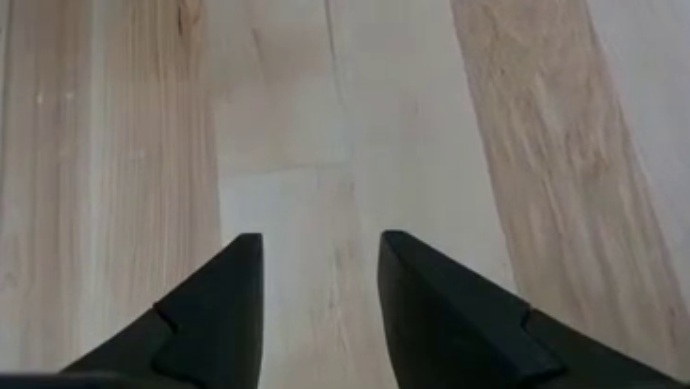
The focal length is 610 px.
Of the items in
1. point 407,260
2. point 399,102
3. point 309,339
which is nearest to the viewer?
point 407,260

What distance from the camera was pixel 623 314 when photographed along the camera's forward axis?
190 mm

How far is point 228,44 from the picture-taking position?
21.5 centimetres

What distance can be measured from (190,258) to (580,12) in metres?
0.158

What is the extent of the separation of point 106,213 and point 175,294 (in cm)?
13.1

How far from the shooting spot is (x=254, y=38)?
0.215 metres

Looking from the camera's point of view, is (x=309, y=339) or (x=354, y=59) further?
(x=354, y=59)

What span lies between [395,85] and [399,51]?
0.044 feet

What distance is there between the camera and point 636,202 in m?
0.200

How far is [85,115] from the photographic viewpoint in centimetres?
20.6

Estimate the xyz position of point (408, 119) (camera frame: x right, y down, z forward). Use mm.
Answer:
(21, -25, 207)

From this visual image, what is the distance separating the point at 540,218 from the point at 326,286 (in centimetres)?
7.0

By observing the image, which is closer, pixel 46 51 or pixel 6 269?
pixel 6 269

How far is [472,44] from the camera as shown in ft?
0.707

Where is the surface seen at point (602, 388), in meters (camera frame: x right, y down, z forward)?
(0.024, 0.018, 0.061)

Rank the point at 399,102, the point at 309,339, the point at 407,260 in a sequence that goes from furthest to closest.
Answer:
the point at 399,102
the point at 309,339
the point at 407,260

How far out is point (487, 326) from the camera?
0.241 feet

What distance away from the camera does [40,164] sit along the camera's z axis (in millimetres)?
201

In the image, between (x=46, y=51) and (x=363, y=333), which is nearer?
(x=363, y=333)

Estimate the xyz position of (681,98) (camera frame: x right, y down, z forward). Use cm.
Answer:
(10.9, -3.2, 21.0)

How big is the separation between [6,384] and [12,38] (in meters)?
0.222

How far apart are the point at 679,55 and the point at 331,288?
0.140m

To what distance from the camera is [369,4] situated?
0.220m
